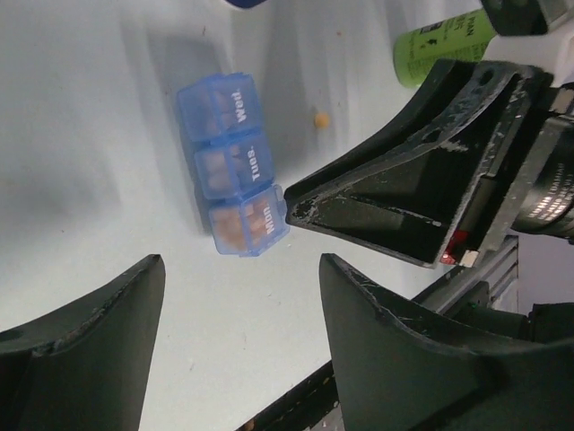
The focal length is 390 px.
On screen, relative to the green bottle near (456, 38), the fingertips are lower.
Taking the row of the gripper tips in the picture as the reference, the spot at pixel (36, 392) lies below it.
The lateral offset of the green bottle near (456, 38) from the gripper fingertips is 170 mm to the right.
